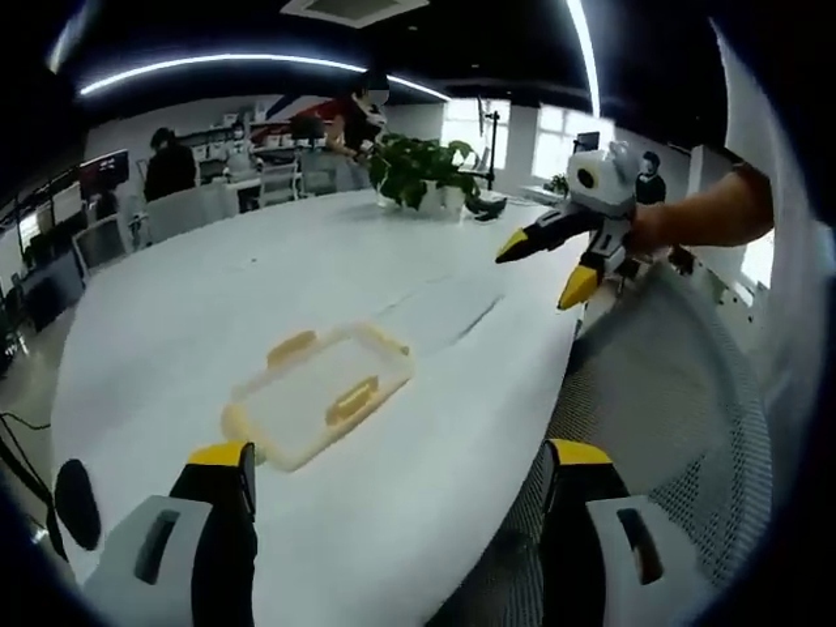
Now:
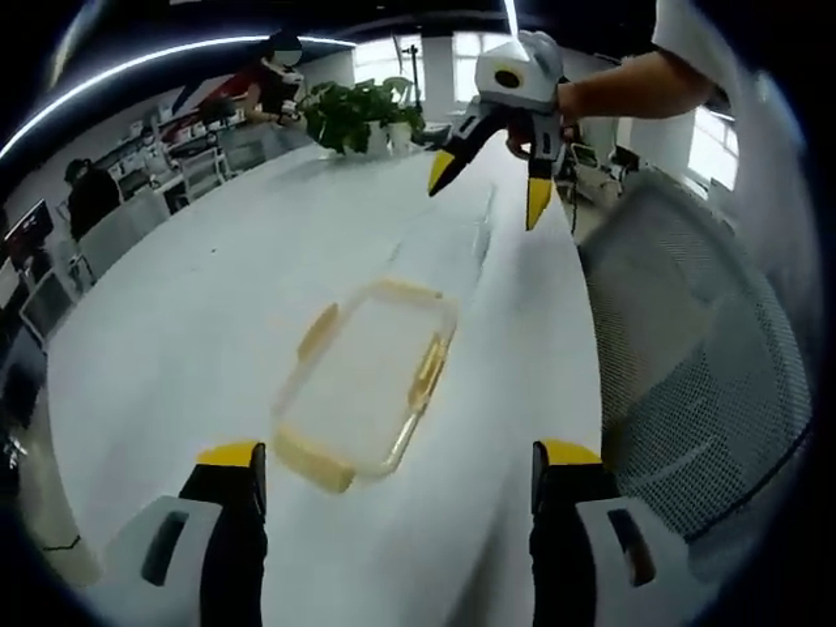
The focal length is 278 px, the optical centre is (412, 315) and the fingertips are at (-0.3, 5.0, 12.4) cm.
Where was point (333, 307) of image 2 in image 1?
[309, 334]
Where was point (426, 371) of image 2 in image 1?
[348, 402]
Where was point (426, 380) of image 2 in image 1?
[348, 410]
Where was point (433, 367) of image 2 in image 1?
[359, 402]
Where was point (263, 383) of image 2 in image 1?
[238, 373]
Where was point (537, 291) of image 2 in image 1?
[504, 371]
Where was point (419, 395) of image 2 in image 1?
[341, 420]
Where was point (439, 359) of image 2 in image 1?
[372, 398]
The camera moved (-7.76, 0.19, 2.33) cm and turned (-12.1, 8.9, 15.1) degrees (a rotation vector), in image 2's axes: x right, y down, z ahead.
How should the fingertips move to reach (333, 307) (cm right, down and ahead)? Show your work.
In image 1: (309, 334)
Lens distortion: small
With the camera's turn undone = (309, 334) rotated by (12.1, -8.9, -15.1) degrees = (259, 309)
Disparity in x = 259 - 333 = -74 px
Pixels from centre = 259 - 412 = -153 px
Depth = (focal length × move right - pixels from centre × move ahead) / disparity = (278 × (-7.76) - (-153) × 2.33) / (-74) = (-2157.28 - (-356.49)) / (-74) = -1800.79 / (-74) = 24.3 cm
Right of the camera ≈ -7.1 cm
Down from the camera ≈ -0.7 cm
From the fingertips = (right, down, depth) - fingertips = (-7.1, -0.7, 24.3) - (-0.3, 5.0, 12.4) = (-6.8, -5.7, 11.9) cm
Between the fingers? no
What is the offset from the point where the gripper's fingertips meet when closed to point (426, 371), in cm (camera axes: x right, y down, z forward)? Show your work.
In image 1: (348, 402)
Lens distortion: small
With the camera's turn undone = (348, 402) rotated by (12.1, -8.9, -15.1) degrees = (323, 362)
Disparity in x = 323 - 426 = -103 px
Pixels from centre = 323 - 412 = -89 px
Depth = (focal length × move right - pixels from centre × move ahead) / disparity = (278 × (-7.76) - (-89) × 2.33) / (-103) = (-2157.28 - (-207.37)) / (-103) = -1949.91 / (-103) = 18.9 cm
Right of the camera = (x - centre x) × depth / focal length = (426 - 412) × 18.9 / 278 = 1.0 cm
Down from the camera = (y - centre y) × depth / focal length = (371 - 315) × 18.9 / 278 = 3.8 cm
From the fingertips = (right, down, depth) - fingertips = (1.0, 3.8, 18.9) - (-0.3, 5.0, 12.4) = (1.3, -1.2, 6.5) cm
Between the fingers? no
